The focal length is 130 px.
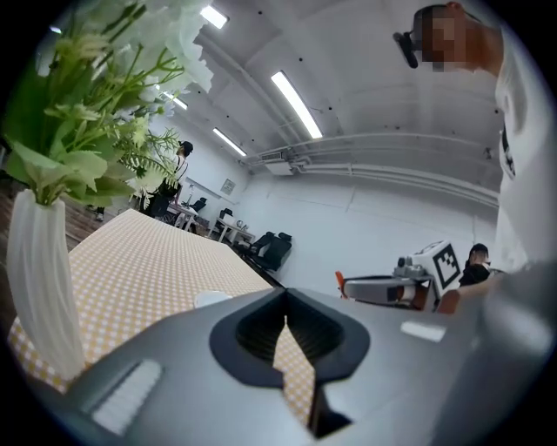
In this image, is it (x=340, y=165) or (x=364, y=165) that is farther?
(x=340, y=165)

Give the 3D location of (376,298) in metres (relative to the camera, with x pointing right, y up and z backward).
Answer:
(0.129, -0.103, -0.140)

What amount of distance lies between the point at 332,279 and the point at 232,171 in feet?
16.276

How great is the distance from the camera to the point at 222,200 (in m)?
4.896

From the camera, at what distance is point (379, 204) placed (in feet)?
7.100

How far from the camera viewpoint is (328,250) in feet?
7.950

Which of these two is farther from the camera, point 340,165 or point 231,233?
point 231,233

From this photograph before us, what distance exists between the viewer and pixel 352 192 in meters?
2.586

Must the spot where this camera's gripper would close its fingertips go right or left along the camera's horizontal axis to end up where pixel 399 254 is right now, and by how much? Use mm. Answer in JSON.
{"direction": "right", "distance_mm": 1900}

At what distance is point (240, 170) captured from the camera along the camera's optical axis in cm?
507.9

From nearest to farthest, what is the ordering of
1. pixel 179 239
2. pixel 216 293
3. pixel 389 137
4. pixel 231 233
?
pixel 216 293
pixel 179 239
pixel 389 137
pixel 231 233

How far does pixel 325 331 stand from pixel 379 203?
2.839 m

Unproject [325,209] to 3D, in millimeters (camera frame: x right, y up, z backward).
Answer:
(979, 286, -2821)

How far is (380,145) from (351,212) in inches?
55.89

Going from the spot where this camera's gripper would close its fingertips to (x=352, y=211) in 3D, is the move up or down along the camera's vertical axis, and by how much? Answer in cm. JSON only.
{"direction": "up", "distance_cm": 27.7}

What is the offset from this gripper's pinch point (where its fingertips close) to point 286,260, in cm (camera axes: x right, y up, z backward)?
(12.3, -80.8, -275.1)

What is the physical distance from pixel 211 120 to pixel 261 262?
446.5 cm

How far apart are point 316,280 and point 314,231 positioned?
1.004 meters

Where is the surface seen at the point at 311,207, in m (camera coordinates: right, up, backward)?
(0.716, 0.346, -3.052)

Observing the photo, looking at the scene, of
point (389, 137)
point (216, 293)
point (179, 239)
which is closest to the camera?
point (216, 293)

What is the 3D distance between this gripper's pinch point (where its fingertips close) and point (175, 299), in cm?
34.9

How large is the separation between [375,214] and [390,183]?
31.16 inches

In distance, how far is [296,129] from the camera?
2736mm

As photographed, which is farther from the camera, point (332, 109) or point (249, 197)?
point (249, 197)

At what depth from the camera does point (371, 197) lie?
2308 mm

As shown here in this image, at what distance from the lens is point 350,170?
2.211 meters

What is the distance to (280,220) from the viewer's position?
3448 mm
